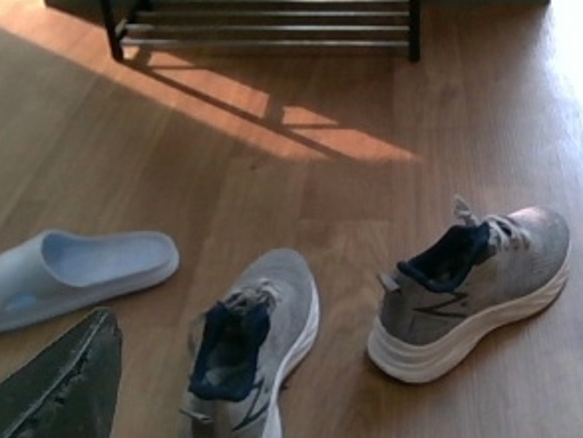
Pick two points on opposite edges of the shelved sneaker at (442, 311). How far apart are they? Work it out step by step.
Real size ≈ 24.0 cm
Opposite edges: (384, 370), (545, 209)
Size in the image = √((545 − 384)² + (370 − 209)²) = 228 px
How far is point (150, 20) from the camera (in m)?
1.422
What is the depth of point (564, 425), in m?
0.701
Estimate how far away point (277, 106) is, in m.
1.164
